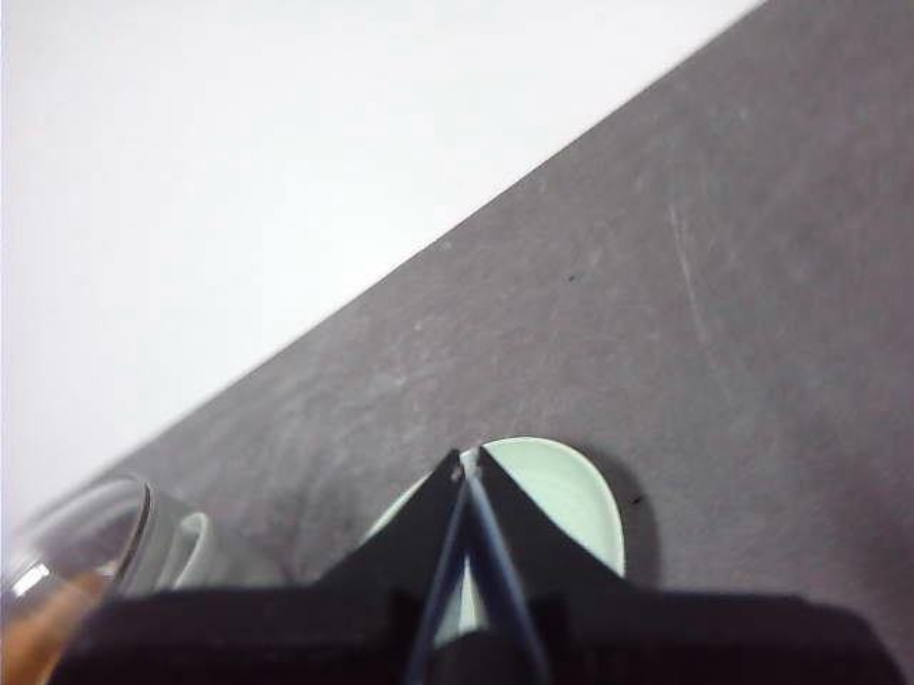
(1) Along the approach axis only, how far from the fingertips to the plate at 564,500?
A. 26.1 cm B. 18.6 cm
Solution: B
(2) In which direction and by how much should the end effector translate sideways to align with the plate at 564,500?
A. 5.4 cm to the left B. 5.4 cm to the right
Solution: B
